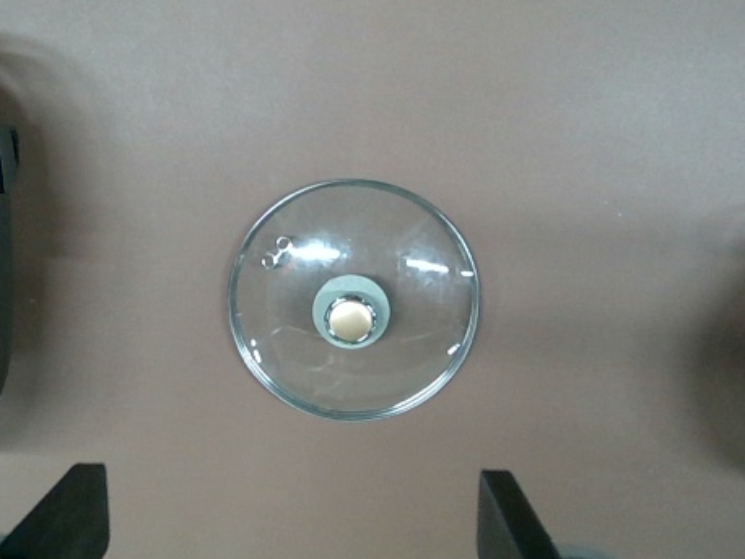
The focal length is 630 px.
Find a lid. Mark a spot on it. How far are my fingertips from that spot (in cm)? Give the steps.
Where the fingertips would meet: pixel (294, 503), depth ≈ 16.4 cm
Lid: pixel (355, 283), depth ≈ 58.2 cm
Ahead = object depth - fingertip depth = 58.2 - 16.4 = 41.8 cm
Right of the fingertips ≈ 3.0 cm
Down from the fingertips ≈ -4.6 cm
Straight-line distance = √(ahead² + right² + down²) = √(41.8² + 3.0² + (-4.6)²) = 42.2 cm
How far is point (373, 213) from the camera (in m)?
0.595
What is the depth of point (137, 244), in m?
0.608
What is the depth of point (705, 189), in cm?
58.2
